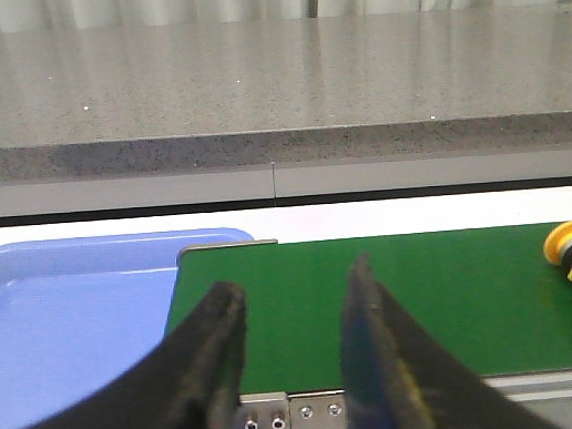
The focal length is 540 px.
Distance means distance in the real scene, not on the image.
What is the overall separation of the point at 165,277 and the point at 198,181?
5.44 inches

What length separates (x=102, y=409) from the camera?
0.07 meters

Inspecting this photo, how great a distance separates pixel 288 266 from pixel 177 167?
0.24 metres

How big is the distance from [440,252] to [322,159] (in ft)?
0.73

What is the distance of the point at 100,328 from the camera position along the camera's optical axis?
462mm

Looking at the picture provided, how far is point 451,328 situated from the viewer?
344 millimetres

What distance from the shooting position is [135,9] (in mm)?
1093

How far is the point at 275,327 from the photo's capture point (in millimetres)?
356

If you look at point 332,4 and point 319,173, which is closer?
point 319,173

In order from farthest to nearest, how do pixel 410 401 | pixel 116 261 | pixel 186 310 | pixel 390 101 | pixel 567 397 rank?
pixel 390 101
pixel 116 261
pixel 186 310
pixel 567 397
pixel 410 401

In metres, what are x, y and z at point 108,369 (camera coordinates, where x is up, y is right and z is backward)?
(-0.117, -0.134, -0.423)

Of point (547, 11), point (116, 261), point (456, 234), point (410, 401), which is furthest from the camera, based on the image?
point (547, 11)

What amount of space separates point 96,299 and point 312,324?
232mm

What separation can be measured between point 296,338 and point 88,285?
0.25 m

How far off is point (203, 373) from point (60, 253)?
484 millimetres

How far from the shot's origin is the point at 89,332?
18.12 inches

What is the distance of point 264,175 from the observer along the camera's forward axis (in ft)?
2.02

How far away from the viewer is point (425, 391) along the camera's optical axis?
0.239 ft

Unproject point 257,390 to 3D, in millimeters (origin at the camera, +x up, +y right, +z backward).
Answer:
(-99, -16, -312)

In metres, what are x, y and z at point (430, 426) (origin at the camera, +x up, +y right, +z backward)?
(-0.025, 0.017, -0.066)

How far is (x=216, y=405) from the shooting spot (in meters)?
0.09

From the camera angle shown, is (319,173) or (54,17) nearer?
(319,173)

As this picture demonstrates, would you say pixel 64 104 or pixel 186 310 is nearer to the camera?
pixel 186 310
